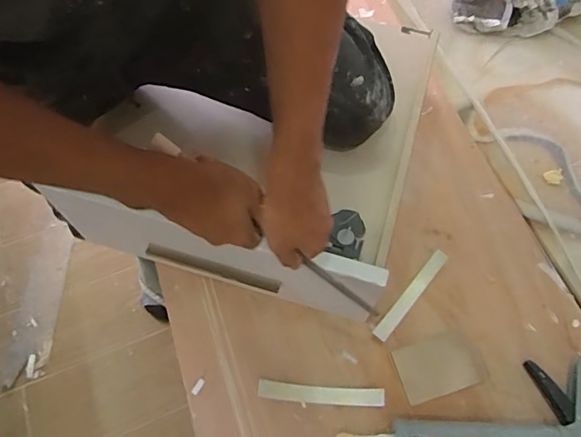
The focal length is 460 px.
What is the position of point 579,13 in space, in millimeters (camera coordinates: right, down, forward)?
(668, -474, 1016)

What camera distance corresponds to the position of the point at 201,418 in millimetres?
652

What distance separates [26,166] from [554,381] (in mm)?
683

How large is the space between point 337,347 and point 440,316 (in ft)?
0.547

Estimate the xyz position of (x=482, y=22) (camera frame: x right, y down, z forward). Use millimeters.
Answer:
(436, -444, 1014)

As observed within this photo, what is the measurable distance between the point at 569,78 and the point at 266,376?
0.907m

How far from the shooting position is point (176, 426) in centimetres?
112.6

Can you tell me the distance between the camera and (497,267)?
73.1 centimetres

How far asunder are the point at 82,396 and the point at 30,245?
1.466 feet

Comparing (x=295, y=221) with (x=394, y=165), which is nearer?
(x=295, y=221)

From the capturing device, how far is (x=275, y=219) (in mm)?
427

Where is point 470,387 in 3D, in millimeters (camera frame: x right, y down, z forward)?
(260, 242, 655)

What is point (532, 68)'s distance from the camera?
1003mm

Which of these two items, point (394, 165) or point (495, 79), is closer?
point (394, 165)

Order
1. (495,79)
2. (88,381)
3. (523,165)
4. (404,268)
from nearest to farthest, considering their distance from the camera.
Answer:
(404,268)
(523,165)
(495,79)
(88,381)

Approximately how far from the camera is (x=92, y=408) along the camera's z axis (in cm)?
114.4

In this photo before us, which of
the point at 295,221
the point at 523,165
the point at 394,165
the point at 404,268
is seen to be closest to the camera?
the point at 295,221

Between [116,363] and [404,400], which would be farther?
[116,363]

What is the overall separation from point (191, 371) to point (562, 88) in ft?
3.114

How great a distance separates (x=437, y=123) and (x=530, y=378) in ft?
1.494

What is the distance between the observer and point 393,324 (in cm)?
68.6

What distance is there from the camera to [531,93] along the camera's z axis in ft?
3.205

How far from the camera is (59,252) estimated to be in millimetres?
1326
